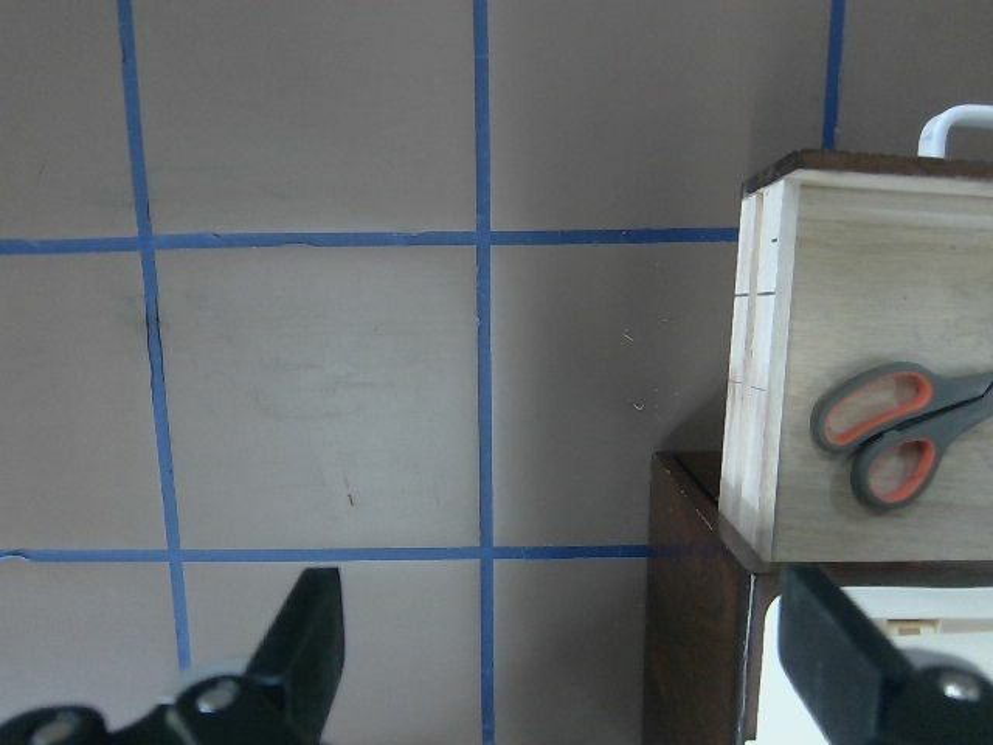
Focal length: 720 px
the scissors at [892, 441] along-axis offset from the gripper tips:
24.4 cm.
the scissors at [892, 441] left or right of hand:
Right.
